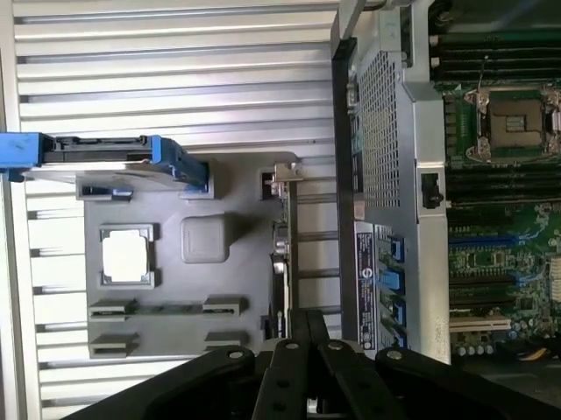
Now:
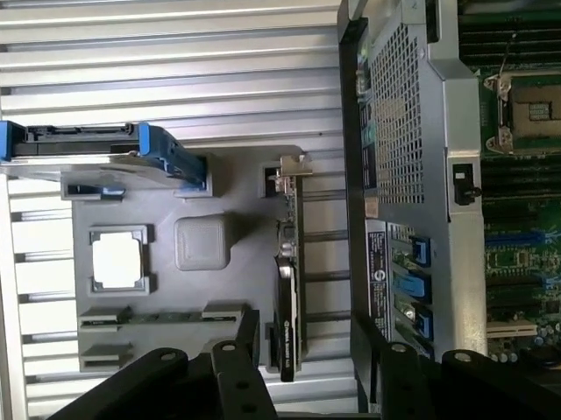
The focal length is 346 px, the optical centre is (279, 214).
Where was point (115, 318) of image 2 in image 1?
[123, 309]
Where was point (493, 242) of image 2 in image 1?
[472, 243]
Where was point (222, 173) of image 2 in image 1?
[223, 177]
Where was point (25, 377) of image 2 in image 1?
[39, 363]
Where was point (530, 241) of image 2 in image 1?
[506, 242]
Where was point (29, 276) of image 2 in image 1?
[43, 270]
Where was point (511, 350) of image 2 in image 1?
[487, 343]
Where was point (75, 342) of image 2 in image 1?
[85, 331]
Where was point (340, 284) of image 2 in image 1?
[331, 281]
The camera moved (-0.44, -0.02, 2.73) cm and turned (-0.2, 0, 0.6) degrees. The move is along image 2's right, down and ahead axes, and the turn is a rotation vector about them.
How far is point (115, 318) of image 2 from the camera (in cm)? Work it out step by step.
In image 1: (123, 309)
Lens distortion: small
With the camera's turn undone = (123, 309) rotated by (0.2, 0, -0.6) degrees = (124, 309)
Disparity in x = 124 - 115 = 9 px, too small to triangulate
Estimated depth ≈ 30.0 cm
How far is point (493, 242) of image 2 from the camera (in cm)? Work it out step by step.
In image 1: (472, 243)
Lens distortion: small
With the camera's turn undone = (472, 243) rotated by (0.2, 0, -0.6) degrees = (472, 240)
Disparity in x = 472 - 493 = -21 px
Pixels from centre = 472 - 279 = 193 px
Depth = (focal length · move right - pixels from centre · move ahead) / disparity = (346 · (-0.44) - 193 · 2.73) / (-21) = (-152.24 - 526.89) / (-21) = -679.13 / (-21) = 32.3 cm
